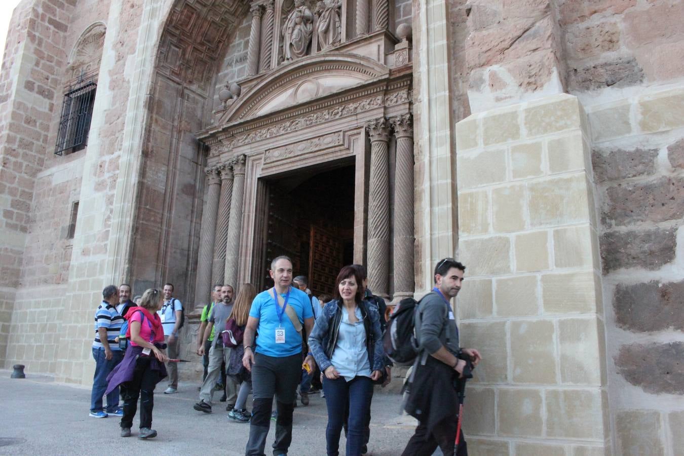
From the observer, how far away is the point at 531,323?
3.34 m

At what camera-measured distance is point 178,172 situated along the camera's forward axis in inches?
449

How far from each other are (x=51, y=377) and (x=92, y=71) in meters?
7.91

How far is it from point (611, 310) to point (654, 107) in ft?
4.48

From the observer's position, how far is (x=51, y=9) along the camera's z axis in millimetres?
15281

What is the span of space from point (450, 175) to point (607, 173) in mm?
2886

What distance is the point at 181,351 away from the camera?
34.1ft

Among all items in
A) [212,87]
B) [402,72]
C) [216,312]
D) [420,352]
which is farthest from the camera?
[212,87]

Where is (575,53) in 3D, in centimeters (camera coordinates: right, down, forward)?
(175, -131, 409)

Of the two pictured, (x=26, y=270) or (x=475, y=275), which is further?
(x=26, y=270)

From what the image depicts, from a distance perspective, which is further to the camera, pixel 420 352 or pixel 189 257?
pixel 189 257

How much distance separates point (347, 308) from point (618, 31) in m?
2.82

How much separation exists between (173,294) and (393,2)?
7.02 m

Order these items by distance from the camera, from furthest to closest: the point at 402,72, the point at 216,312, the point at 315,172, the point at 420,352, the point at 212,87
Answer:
1. the point at 212,87
2. the point at 315,172
3. the point at 402,72
4. the point at 216,312
5. the point at 420,352

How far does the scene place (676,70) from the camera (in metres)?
3.68

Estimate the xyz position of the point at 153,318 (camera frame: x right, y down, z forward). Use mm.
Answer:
(-1798, 864, 5211)

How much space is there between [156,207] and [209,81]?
11.2 feet

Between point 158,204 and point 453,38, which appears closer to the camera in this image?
point 453,38

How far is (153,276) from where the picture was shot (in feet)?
35.0

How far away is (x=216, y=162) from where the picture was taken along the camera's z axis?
11.5m

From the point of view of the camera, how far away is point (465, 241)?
3705mm

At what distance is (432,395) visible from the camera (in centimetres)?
305

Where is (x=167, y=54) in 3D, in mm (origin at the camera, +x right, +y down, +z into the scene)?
(-3698, -3676, 11555)
